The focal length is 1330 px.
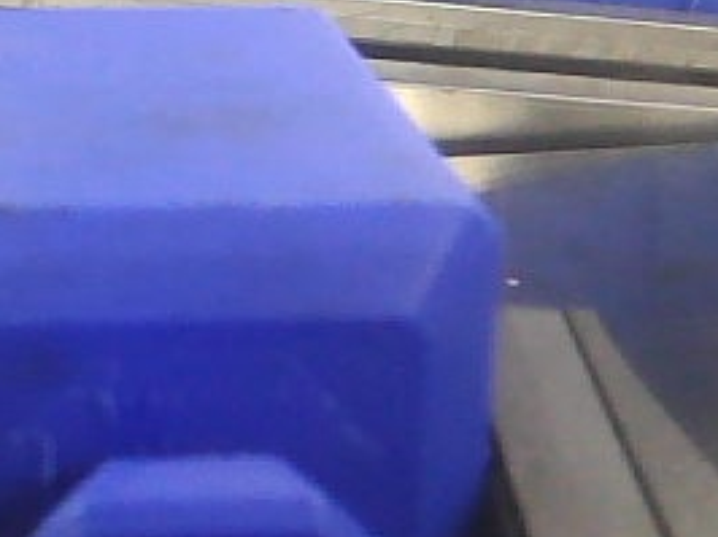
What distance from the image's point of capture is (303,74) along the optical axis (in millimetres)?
116

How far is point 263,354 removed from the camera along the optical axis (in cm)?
8.2

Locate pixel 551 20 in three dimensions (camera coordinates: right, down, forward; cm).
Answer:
(10.1, -13.1, 71.9)

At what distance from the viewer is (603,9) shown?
745mm

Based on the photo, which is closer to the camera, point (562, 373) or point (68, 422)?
point (68, 422)

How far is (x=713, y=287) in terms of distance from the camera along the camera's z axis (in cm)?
61.3

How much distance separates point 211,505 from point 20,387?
1.4 centimetres

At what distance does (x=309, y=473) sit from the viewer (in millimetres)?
85

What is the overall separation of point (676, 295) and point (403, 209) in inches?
21.10

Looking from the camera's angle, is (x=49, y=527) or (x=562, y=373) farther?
(x=562, y=373)

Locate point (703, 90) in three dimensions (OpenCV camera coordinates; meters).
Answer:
(0.184, -0.098, 0.761)

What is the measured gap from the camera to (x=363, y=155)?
0.095m

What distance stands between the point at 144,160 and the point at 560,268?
0.529 meters

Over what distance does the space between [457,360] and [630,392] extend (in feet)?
0.075

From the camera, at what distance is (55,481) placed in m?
0.083

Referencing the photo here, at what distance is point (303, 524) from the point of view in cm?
7.8

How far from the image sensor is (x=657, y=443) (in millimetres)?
98

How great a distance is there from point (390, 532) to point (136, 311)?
2.2 cm

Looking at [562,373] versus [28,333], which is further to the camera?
[562,373]

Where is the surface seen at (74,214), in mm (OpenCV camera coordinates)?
(-17, -3, 81)

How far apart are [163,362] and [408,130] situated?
0.030 meters
